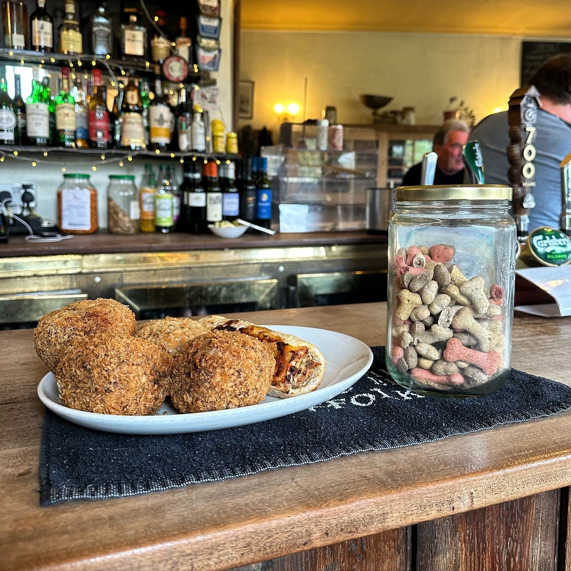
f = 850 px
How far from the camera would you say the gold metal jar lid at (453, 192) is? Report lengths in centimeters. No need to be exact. approx. 88 centimeters
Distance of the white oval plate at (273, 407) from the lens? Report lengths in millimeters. approx. 799 millimeters
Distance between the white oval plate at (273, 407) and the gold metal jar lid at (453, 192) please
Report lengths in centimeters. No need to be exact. approx. 29 centimeters
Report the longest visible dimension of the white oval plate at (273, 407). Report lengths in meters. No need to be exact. approx. 0.31 meters
